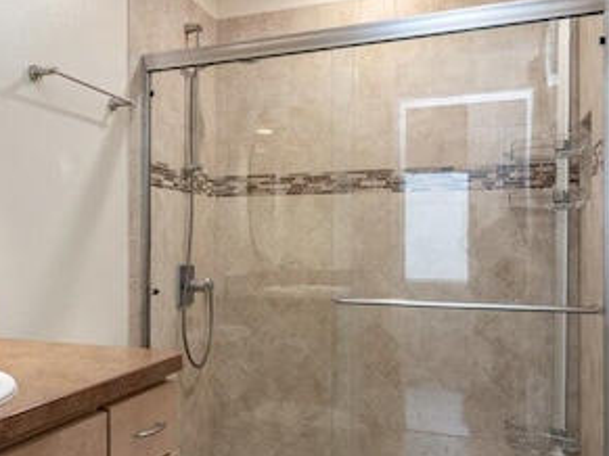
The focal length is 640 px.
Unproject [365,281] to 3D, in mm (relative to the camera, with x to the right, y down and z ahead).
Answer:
(215, 213, 2592)

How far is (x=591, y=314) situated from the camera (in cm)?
219

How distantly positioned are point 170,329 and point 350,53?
4.13 ft

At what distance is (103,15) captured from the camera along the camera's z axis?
2217mm

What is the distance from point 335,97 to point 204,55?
0.53 m

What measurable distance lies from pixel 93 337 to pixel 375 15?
1.98 metres

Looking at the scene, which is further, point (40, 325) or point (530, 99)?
point (530, 99)

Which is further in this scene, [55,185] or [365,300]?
[365,300]

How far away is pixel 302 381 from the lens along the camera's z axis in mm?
2660

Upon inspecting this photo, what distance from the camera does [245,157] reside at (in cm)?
272

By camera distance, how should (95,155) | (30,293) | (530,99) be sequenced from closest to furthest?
(30,293) → (95,155) → (530,99)

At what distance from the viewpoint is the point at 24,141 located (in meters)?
1.74

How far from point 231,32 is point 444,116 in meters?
1.28

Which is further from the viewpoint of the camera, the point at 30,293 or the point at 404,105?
the point at 404,105

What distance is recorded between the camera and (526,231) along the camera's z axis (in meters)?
2.51

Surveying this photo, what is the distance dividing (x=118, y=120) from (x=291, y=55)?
68 centimetres

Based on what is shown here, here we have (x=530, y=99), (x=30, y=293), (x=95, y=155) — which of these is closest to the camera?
(x=30, y=293)

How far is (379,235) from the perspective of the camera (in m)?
2.59

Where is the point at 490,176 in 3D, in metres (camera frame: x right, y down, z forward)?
(0.64, -0.18, 2.55)

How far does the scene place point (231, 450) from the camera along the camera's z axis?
2.68 m

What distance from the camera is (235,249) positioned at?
2706 mm

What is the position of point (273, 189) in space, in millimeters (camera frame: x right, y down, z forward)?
(-144, -156, 2689)

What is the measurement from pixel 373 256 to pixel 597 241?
28.8 inches
